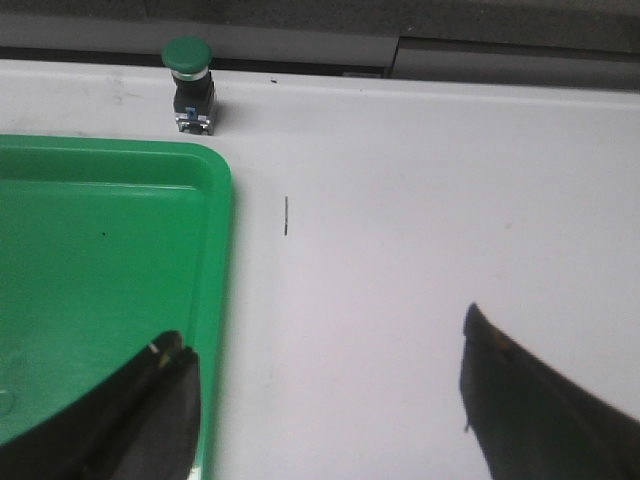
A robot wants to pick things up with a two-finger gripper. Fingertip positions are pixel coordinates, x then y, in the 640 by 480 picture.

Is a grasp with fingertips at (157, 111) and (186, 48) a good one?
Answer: Yes

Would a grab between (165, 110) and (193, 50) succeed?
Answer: Yes

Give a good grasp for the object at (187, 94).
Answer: [[153, 84], [228, 79]]

